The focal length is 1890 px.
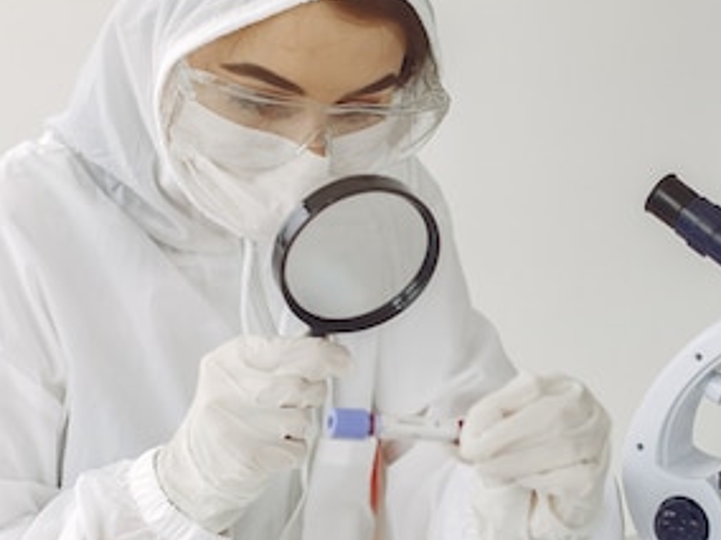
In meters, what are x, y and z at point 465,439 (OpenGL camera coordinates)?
(0.08, -0.13, -1.44)

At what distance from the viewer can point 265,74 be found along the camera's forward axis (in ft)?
5.39

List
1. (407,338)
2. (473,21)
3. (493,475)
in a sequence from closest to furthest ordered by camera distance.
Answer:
(493,475)
(407,338)
(473,21)

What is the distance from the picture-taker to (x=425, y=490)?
5.97ft

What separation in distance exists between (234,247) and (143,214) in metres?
0.09

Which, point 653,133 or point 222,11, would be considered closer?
point 222,11

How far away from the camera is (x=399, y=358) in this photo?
73.7 inches

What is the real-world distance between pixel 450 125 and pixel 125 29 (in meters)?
1.39

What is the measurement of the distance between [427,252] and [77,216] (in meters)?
0.39

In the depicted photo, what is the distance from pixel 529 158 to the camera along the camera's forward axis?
3094mm

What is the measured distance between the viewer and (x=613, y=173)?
3.14 metres

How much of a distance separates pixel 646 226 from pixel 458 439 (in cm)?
177

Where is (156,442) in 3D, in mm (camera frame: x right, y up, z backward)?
(-190, -161, -1763)

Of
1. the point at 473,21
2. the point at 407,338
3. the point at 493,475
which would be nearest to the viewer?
the point at 493,475

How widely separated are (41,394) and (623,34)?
5.45ft

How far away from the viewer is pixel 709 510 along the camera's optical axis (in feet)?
5.05

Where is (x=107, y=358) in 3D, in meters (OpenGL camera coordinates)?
(-0.23, -0.08, -1.73)

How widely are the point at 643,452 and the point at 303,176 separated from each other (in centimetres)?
37

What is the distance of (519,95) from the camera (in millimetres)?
3077

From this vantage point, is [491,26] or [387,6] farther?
[491,26]

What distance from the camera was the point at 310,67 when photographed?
64.5 inches

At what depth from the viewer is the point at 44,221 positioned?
173 cm

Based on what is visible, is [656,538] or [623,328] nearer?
[656,538]
